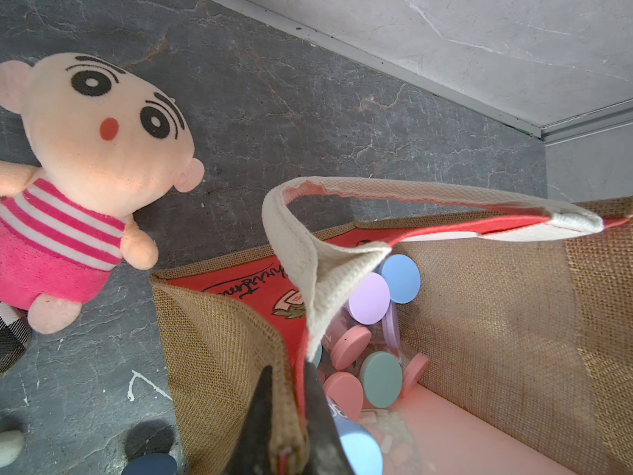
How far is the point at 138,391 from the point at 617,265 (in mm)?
362

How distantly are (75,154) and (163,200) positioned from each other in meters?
0.10

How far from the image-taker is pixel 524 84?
0.52 m

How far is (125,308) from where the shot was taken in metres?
0.25

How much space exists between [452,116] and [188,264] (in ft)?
1.56

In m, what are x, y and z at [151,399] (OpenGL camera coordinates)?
(-0.155, -0.142, -0.259)

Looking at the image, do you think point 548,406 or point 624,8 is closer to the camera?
point 548,406

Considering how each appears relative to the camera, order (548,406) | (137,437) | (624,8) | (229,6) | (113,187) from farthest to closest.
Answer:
1. (624,8)
2. (229,6)
3. (137,437)
4. (548,406)
5. (113,187)

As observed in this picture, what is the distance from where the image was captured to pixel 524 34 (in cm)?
40.2

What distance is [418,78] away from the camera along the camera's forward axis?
1.522 feet

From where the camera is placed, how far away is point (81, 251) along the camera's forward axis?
0.18 meters

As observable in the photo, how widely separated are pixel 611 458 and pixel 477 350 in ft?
0.29

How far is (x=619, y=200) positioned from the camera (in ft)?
0.55

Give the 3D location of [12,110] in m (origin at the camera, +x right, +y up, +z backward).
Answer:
(-0.204, 0.080, -0.167)

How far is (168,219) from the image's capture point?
0.882ft

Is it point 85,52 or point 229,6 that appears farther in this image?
point 229,6

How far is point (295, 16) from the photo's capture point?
34.5 centimetres

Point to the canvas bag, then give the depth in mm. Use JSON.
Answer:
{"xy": [499, 331], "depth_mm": 252}
